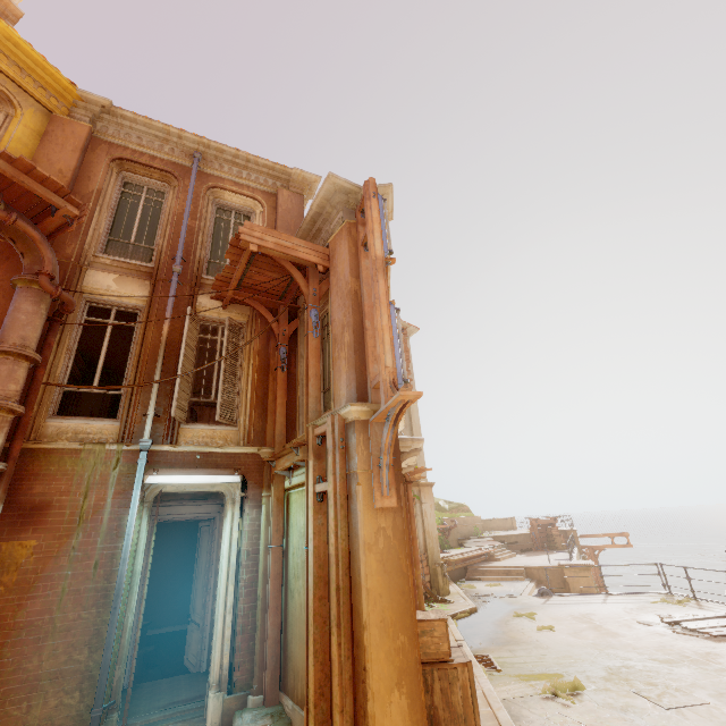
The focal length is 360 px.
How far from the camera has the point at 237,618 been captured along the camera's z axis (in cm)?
653

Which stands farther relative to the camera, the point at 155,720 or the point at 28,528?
the point at 155,720

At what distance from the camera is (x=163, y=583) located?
40.8 feet

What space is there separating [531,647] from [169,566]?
1155 centimetres

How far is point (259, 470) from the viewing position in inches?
300

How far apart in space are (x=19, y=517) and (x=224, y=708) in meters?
4.54

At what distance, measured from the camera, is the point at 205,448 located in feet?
24.0

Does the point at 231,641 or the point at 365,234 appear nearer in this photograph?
the point at 365,234

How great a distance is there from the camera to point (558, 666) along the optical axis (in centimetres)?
795

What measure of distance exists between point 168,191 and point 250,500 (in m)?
8.33

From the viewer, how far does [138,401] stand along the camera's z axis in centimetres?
723

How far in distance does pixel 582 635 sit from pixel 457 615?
3.76 metres

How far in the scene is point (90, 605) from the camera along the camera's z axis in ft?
18.8

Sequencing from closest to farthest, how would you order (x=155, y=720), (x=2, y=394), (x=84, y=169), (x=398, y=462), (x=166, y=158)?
(x=398, y=462) → (x=2, y=394) → (x=155, y=720) → (x=84, y=169) → (x=166, y=158)

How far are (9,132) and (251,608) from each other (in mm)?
10943

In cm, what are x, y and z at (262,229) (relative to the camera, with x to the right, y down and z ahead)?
(-193, -256, 698)

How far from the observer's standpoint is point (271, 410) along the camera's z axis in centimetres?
812

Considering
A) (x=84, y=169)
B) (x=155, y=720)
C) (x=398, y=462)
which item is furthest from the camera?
(x=84, y=169)

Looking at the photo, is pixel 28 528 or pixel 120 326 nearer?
pixel 28 528

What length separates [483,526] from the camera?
106 feet

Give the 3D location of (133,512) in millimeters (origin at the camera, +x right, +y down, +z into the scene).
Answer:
(-4014, 2607, 6344)

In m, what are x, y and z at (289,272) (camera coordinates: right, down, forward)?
(-1.49, -1.84, 7.41)

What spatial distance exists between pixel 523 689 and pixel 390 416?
6594 mm
